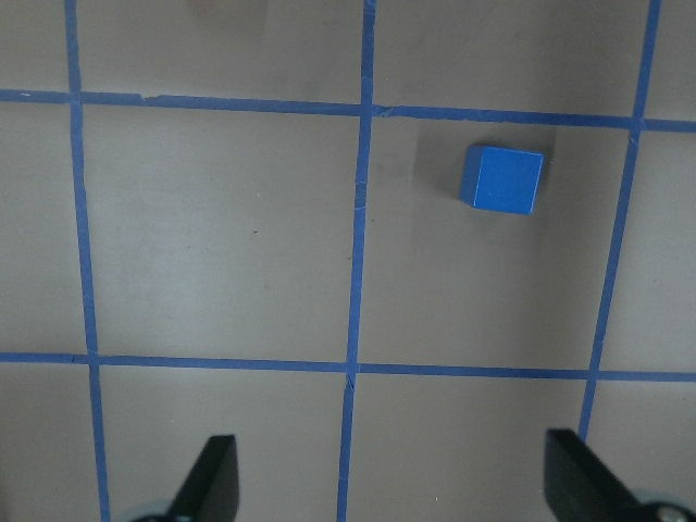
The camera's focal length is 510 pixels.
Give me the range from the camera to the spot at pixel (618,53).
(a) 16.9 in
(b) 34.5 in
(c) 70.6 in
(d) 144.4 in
a
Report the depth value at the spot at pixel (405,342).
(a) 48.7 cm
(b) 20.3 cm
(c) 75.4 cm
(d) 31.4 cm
a
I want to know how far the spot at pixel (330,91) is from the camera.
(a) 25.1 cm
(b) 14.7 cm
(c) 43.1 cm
c
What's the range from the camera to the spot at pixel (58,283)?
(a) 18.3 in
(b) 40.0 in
a
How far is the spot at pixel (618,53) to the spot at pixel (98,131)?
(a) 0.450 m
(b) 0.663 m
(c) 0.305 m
a
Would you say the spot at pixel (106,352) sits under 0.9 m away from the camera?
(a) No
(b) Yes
b
